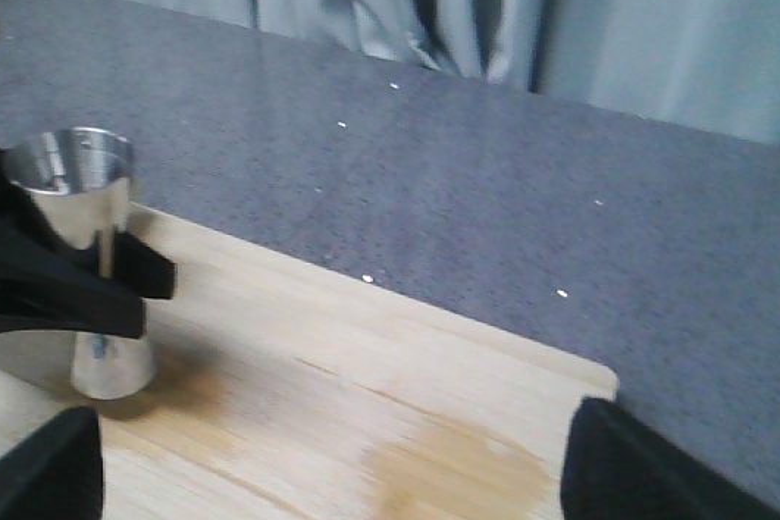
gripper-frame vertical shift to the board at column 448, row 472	Down 0.131 m
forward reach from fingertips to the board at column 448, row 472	0.168 m
